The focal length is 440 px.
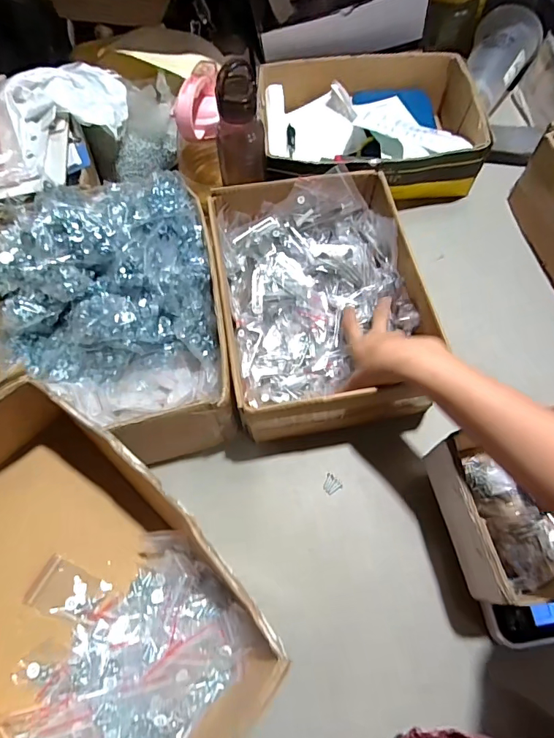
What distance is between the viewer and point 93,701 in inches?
13.11

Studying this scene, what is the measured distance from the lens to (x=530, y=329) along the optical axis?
2.117 ft

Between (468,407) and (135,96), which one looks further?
(135,96)

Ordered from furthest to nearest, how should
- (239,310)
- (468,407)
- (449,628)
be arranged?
(239,310) → (449,628) → (468,407)

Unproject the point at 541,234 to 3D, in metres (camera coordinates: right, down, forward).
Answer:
(0.405, -0.205, 0.667)

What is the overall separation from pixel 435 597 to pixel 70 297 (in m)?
0.550

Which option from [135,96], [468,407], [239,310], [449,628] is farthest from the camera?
[135,96]

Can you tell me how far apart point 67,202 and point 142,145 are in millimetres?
234

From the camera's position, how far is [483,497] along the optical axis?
50.9 centimetres

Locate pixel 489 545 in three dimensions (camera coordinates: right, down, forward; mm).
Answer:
(200, 166, 410)

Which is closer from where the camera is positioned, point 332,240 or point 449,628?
point 449,628

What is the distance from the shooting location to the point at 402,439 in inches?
22.56

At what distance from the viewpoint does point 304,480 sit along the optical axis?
0.560 m

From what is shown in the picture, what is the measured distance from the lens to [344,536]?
535 millimetres

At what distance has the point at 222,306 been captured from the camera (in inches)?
20.43

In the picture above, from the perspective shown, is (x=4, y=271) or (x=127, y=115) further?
(x=127, y=115)

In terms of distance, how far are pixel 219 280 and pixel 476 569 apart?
437 mm

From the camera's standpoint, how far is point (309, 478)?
56.0 cm

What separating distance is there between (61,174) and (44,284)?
168 mm

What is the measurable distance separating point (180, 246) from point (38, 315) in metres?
0.194

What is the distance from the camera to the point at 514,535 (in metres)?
0.474

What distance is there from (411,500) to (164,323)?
380mm

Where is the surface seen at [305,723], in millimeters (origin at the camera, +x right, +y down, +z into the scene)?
(30, 372, 457)
